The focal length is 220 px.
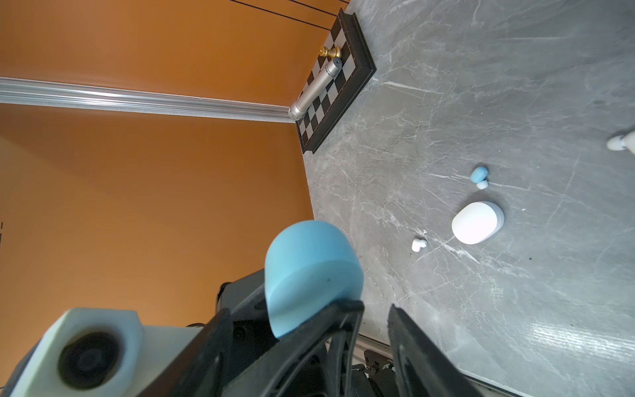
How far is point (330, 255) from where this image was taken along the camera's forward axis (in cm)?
7.6

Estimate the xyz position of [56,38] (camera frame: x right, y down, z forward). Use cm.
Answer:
(-56.0, -32.0, 48.9)

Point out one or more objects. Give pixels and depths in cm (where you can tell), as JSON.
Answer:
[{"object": "shut white case", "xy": [477, 223], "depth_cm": 28.2}, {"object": "pale blue oval charging case", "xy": [310, 271]}]

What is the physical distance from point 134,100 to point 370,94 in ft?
2.224

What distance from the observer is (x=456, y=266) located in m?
0.335

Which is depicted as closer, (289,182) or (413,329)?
(413,329)

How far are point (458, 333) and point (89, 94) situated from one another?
38.80 inches

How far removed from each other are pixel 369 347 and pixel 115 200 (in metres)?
0.734

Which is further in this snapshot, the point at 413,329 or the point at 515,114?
the point at 515,114

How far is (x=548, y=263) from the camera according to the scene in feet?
0.804

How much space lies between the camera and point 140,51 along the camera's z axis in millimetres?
554

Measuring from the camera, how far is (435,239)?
36.3 centimetres

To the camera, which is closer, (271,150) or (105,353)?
(105,353)

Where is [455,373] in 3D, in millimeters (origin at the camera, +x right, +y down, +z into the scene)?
(41, 47, 63)

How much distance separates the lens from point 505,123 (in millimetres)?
270

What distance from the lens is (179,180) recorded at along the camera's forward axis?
26.19 inches

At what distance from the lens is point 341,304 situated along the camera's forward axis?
0.081m

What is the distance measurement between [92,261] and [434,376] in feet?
2.419
